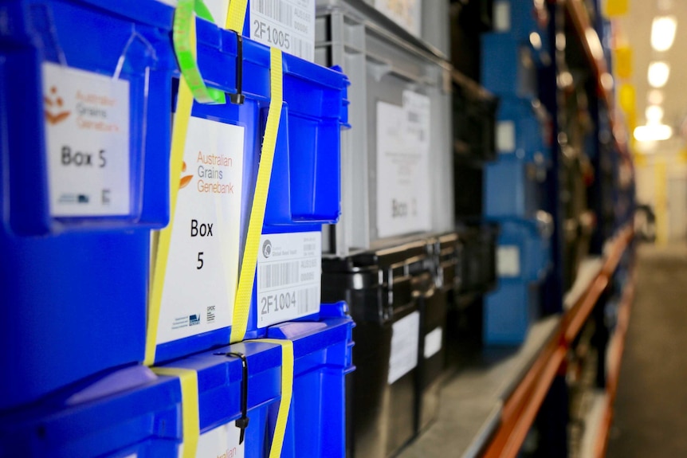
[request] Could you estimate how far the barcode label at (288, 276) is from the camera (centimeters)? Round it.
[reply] 102 centimeters
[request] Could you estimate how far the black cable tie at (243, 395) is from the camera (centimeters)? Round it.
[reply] 88 centimeters
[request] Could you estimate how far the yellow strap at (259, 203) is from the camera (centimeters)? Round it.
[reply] 93 centimeters
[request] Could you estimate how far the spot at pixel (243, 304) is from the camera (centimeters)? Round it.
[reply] 94 centimeters
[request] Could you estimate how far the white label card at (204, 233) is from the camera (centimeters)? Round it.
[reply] 89 centimeters
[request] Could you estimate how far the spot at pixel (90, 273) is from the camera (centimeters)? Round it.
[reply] 77 centimeters
